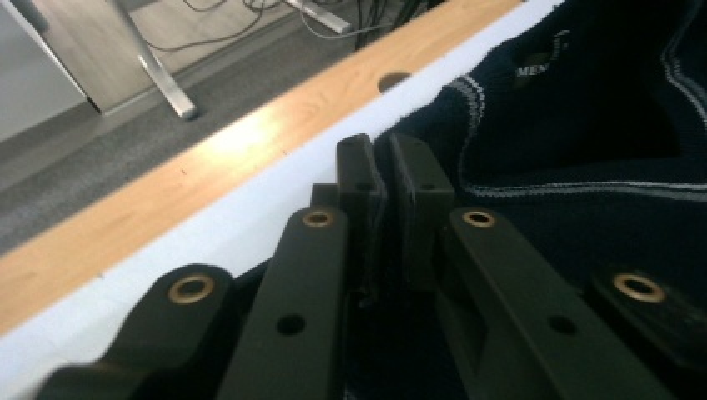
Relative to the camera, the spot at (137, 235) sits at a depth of 33.1 cm.
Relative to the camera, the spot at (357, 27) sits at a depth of 164.2 cm.
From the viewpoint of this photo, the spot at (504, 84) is 16.1 cm away.
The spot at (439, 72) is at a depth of 40.1 cm.
